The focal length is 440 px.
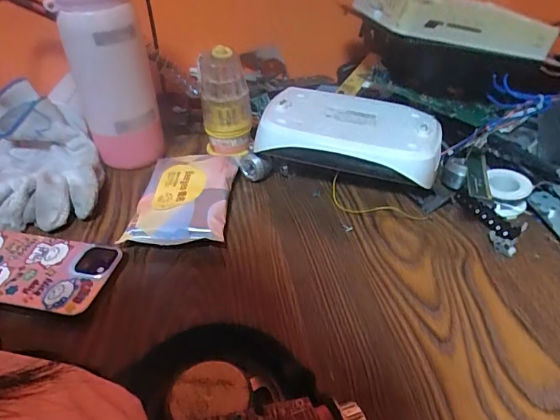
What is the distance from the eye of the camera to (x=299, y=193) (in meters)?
0.414

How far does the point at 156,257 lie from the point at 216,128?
0.483ft

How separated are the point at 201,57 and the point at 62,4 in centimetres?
20.4

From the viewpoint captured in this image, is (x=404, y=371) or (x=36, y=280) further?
(x=36, y=280)

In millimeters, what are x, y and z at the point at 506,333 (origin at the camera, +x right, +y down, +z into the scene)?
(147, 81, 295)

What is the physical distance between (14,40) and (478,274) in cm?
53.3

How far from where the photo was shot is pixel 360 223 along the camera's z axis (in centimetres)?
37.8

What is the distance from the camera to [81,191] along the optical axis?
0.407m

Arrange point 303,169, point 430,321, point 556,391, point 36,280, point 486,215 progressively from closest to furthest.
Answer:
point 556,391 → point 430,321 → point 36,280 → point 486,215 → point 303,169

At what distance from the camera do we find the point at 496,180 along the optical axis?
1.284 feet

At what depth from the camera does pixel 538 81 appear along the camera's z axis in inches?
17.27

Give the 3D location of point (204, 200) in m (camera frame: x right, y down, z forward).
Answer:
(-0.065, -0.008, 0.376)

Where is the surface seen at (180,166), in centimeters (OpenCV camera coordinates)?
(-9.6, -4.2, 42.2)

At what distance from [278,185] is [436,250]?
0.505 feet

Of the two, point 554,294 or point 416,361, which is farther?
point 554,294

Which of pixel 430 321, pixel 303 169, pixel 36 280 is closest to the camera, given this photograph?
pixel 430 321

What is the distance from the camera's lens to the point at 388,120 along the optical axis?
0.409 m

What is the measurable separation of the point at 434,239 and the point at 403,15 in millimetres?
186

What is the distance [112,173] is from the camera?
47.3cm

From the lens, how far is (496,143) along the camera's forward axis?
42.2cm

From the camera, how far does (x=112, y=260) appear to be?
35.1 cm

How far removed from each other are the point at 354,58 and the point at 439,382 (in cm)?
38.5

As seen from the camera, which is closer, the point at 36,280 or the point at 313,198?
the point at 36,280
